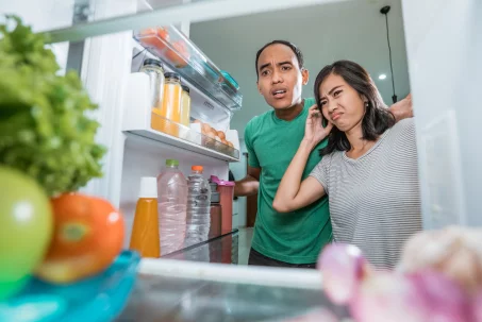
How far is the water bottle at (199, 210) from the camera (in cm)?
117.8
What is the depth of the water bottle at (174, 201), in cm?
102.5
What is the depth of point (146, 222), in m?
0.757
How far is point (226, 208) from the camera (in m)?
1.401
